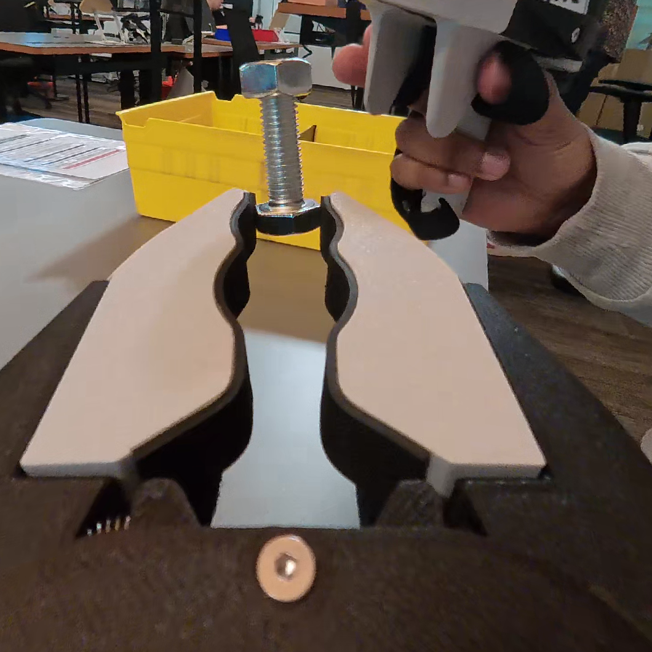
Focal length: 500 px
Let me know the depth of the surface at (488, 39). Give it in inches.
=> 7.2 in.
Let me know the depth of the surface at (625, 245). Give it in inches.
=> 10.2 in.
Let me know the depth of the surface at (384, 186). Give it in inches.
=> 15.7 in.
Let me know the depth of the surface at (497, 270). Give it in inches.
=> 85.9 in.
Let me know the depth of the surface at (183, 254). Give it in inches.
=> 3.9 in.
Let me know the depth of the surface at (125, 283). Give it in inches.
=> 3.6 in.
